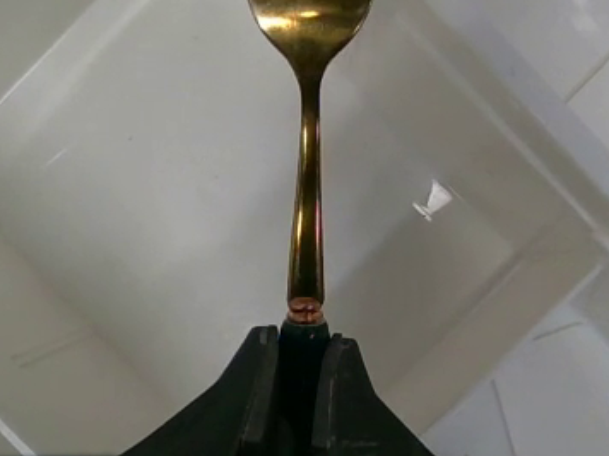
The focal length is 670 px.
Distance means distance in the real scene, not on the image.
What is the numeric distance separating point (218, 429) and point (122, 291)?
144 millimetres

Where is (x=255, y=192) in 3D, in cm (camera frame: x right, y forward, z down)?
(-1.6, 22.5, -1.2)

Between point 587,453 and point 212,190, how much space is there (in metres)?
0.156

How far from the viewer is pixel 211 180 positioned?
225 millimetres

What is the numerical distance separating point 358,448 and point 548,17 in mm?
185

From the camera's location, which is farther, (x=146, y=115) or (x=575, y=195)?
(x=146, y=115)

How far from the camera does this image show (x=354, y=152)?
224mm

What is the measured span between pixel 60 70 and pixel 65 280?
69 mm

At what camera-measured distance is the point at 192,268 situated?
225 millimetres

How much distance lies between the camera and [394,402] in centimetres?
22.1

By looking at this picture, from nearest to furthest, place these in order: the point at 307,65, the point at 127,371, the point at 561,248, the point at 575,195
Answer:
the point at 307,65 < the point at 575,195 < the point at 561,248 < the point at 127,371

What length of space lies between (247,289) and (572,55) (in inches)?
5.20

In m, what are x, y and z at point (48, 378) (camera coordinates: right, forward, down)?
(-0.071, 0.186, 0.042)

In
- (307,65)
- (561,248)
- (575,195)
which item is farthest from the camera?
(561,248)

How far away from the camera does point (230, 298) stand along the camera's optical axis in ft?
0.737

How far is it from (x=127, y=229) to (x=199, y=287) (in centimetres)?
3.1

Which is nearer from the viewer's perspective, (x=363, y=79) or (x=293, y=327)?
(x=293, y=327)

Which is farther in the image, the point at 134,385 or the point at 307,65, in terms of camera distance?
the point at 134,385

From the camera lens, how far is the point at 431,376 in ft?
0.727

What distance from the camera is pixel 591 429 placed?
8.72 inches

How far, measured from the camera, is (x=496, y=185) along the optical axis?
0.205m

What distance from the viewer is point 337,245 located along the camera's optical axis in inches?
8.83

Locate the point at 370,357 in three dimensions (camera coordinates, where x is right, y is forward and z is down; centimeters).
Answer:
(2.2, 22.3, 4.4)
